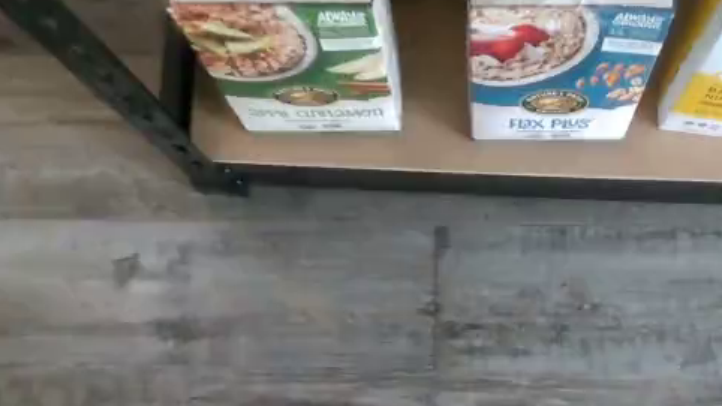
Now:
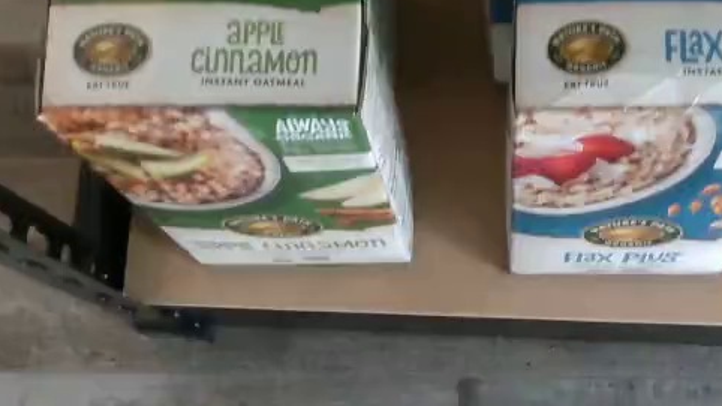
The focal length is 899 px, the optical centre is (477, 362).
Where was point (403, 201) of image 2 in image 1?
[396, 81]
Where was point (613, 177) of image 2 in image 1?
[537, 57]
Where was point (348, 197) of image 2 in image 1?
[359, 71]
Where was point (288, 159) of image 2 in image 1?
[323, 41]
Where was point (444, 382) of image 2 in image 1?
[424, 229]
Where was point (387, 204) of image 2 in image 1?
[385, 79]
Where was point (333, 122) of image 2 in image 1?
[354, 13]
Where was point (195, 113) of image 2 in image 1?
[268, 7]
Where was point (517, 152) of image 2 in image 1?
[473, 36]
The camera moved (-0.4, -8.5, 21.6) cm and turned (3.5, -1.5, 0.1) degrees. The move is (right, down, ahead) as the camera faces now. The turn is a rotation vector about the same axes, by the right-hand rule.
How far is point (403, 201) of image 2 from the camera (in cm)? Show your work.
Same point in image 1: (396, 81)
Lens distortion: small
Without the rotation = (396, 81) rotated by (-3.5, 1.5, -0.1) degrees = (420, 141)
Disparity in y = 141 − 201 = -60 px
Pixels from centre = 141 − 362 = -221 px
Depth = (focal length × move down − pixels from centre × move ahead) / disparity = (899 × (-8.5) − (-221) × 21.6) / (-60) = (-7641.5 − (-4773.6)) / (-60) = -2867.9 / (-60) = 47.8 cm
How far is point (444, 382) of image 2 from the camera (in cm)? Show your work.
Same point in image 1: (424, 229)
Lens distortion: small
Without the rotation = (424, 229) rotated by (-3.5, 1.5, -0.1) degrees = (448, 285)
Disparity in y = 285 − 382 = -97 px
Pixels from centre = 285 − 362 = -77 px
Depth = (focal length × move down − pixels from centre × move ahead) / disparity = (899 × (-8.5) − (-77) × 21.6) / (-97) = (-7641.5 − (-1663.2)) / (-97) = -5978.3 / (-97) = 61.6 cm
